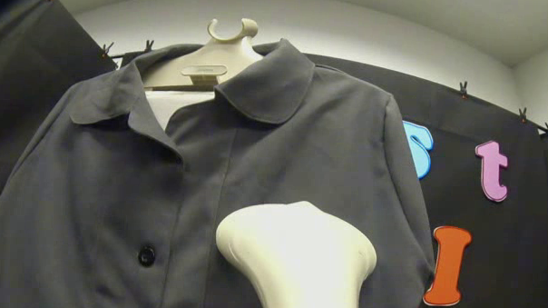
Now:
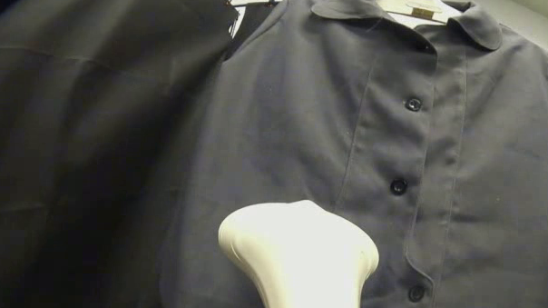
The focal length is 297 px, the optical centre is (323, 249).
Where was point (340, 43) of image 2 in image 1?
[82, 163]
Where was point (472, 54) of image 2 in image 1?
[242, 141]
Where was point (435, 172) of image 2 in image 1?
out of view
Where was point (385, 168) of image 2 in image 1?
out of view
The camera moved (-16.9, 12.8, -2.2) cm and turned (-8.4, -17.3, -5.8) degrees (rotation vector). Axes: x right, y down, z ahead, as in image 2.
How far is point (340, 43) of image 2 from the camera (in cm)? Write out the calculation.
Same point in image 1: (82, 163)
Lens distortion: too large to triangulate
Depth by eye ~ 26.8 cm
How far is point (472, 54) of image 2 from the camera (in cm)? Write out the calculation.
Same point in image 1: (242, 141)
Lens distortion: too large to triangulate
Depth by eye ~ 25.4 cm
